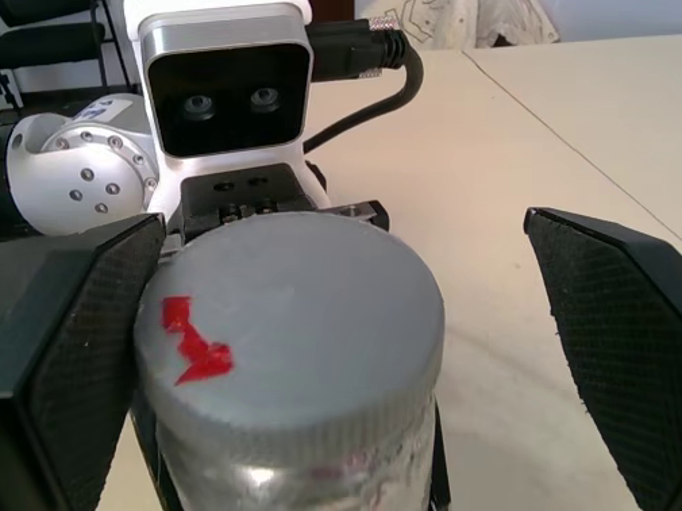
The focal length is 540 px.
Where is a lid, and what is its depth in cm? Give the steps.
Pixel: (291, 330)
Edges: (135, 338), (442, 338)
Size in the image = 442 − 135 = 307 px
True size ≈ 4.5 cm
Depth = focal length × true size / size in the image = 540 × 4.5 / 307 = 7.9 cm
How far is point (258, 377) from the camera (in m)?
0.071
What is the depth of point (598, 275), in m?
0.079
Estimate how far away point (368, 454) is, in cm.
7.0
